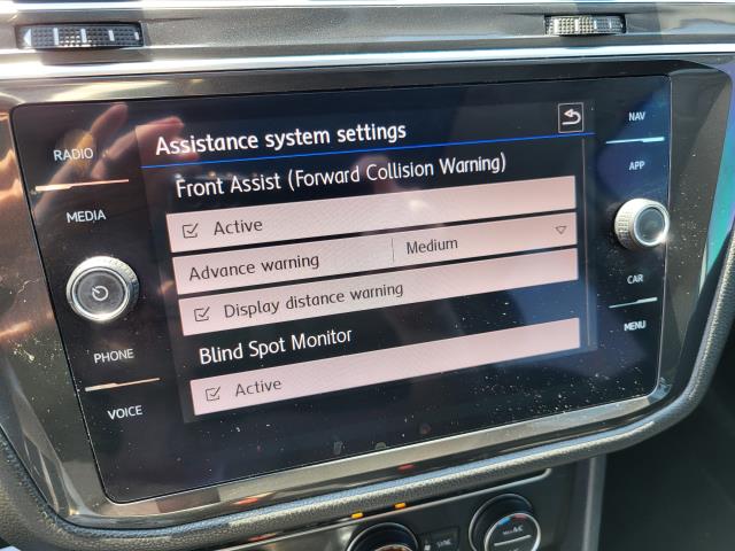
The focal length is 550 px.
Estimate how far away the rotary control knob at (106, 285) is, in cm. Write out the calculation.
Endpoints: (65, 289), (139, 289)
Real span ≈ 2.4 cm
Span in pixels = 139 - 65 = 74 px
Depth = focal length × real span / span in pixels = 550 × 2.4 / 74 = 17.8 cm
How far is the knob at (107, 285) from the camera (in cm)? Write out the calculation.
Endpoints: (65, 289), (139, 289)
Real span ≈ 2.4 cm
Span in pixels = 139 - 65 = 74 px
Depth = focal length × real span / span in pixels = 550 × 2.4 / 74 = 17.8 cm
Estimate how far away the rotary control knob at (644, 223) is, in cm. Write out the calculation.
Endpoints: (613, 224), (669, 224)
Real span ≈ 2.4 cm
Span in pixels = 669 - 613 = 56 px
Depth = focal length × real span / span in pixels = 550 × 2.4 / 56 = 23.6 cm
